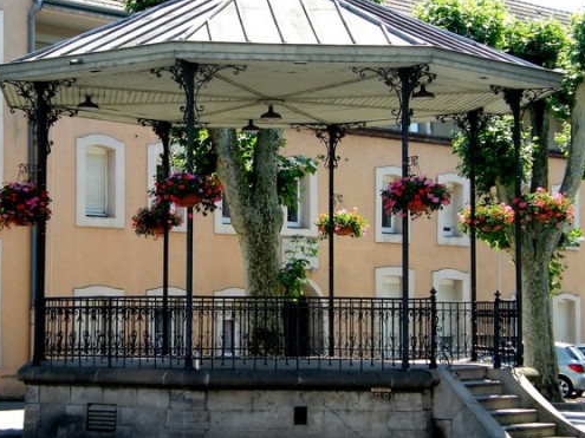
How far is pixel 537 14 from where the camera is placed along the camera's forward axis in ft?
146

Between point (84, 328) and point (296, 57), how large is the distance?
4.97 metres

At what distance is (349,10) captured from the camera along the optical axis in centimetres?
1781

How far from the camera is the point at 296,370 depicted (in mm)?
16026

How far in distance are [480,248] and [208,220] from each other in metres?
9.86

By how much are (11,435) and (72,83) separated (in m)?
5.17

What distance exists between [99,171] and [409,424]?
16606mm

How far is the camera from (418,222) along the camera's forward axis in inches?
1474

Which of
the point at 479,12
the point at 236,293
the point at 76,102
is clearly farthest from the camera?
the point at 236,293

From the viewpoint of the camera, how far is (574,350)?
34.5m

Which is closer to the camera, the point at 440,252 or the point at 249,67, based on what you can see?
the point at 249,67

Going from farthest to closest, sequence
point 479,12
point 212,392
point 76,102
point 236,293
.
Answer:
point 236,293
point 479,12
point 76,102
point 212,392

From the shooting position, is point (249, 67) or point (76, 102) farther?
point (76, 102)

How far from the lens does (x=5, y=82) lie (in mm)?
17447

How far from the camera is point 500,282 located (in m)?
39.2

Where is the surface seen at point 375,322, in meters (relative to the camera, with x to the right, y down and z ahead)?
(1.13, 1.43, 18.25)

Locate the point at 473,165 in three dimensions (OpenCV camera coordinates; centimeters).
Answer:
(265, -78, 1957)

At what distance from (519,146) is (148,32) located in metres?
5.28

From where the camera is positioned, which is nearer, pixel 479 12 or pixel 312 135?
pixel 479 12

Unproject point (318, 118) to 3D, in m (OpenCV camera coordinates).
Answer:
(0.42, -1.64, 21.70)

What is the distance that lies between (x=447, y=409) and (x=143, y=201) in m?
16.4

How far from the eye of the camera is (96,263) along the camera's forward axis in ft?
100

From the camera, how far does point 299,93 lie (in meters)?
19.5
